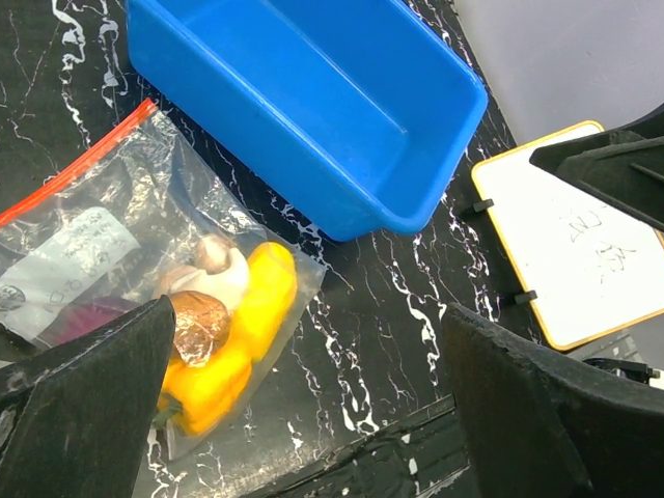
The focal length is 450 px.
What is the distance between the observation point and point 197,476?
38.3 centimetres

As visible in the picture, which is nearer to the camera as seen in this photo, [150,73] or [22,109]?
[22,109]

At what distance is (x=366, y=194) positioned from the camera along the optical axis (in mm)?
429

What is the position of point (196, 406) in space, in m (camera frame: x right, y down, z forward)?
(-0.103, 0.120, 0.335)

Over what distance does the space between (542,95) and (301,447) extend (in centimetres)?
74.6

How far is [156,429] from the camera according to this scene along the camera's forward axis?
38.0cm

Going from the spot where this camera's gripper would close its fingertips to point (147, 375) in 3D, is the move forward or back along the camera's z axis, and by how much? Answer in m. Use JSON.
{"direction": "back", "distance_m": 0.023}

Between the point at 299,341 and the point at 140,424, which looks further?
the point at 299,341

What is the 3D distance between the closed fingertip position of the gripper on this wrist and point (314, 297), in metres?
0.360

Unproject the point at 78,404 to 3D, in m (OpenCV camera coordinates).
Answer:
(-0.052, 0.032, 0.088)

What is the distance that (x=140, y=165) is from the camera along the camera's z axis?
0.437m

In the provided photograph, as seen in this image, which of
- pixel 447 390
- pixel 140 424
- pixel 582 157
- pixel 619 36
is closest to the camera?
pixel 140 424

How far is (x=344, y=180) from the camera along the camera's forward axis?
1.391ft

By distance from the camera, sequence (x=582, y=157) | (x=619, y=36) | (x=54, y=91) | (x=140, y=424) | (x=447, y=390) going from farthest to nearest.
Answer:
(x=619, y=36), (x=447, y=390), (x=54, y=91), (x=582, y=157), (x=140, y=424)

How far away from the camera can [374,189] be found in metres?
0.608

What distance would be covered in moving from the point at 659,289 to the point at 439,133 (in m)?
0.382

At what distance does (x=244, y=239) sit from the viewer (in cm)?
48.5

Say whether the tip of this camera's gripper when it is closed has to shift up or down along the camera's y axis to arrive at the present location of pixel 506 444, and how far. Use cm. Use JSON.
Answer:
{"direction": "down", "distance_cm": 2.2}

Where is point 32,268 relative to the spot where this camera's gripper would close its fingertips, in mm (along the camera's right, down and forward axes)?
(-229, -5, 194)

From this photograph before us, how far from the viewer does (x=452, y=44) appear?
0.852m

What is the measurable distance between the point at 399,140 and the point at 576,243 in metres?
0.296

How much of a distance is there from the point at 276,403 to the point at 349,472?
106 millimetres

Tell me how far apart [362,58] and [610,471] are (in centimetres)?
64.8

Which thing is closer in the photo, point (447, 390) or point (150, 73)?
point (150, 73)

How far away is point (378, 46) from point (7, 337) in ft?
1.806

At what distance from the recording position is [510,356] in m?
0.097

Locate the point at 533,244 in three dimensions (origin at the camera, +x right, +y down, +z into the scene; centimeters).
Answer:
(29.3, -0.7, 66.6)
